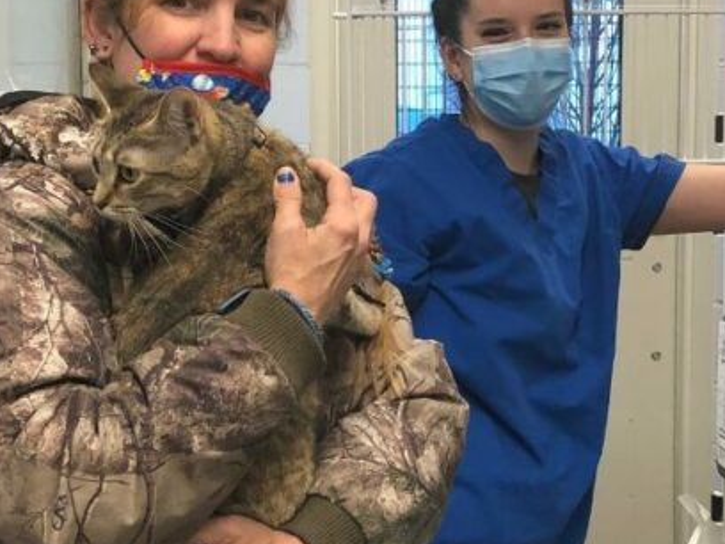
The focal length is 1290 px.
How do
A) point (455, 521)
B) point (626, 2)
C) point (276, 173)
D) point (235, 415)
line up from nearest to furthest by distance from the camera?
point (235, 415) < point (276, 173) < point (455, 521) < point (626, 2)

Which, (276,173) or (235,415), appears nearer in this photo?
(235,415)

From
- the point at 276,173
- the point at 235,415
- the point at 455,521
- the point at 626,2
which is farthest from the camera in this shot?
the point at 626,2

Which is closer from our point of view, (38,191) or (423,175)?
(38,191)

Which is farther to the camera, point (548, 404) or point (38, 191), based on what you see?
point (548, 404)

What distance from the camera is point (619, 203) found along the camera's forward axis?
6.18 ft

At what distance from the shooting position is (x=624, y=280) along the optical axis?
313 centimetres

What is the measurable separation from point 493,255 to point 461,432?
0.63 meters

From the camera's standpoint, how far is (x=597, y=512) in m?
3.16

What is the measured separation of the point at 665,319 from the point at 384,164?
153 cm

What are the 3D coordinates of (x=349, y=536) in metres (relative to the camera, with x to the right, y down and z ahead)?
(-0.01, 0.20, 0.99)

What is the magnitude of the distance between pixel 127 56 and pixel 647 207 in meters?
1.01

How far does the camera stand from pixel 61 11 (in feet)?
7.25

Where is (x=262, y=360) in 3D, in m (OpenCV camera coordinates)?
(-0.07, 0.06, 0.88)

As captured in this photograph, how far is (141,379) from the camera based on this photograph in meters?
0.88

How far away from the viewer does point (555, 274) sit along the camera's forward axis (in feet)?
5.72

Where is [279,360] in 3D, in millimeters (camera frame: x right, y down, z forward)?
(-57, 61, 892)

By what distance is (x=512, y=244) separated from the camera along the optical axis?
172 centimetres

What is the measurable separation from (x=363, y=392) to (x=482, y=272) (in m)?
0.65

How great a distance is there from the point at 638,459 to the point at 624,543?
0.69 ft

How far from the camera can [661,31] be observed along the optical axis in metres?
2.94

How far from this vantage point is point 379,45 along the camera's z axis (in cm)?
231

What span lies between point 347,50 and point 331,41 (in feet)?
0.73
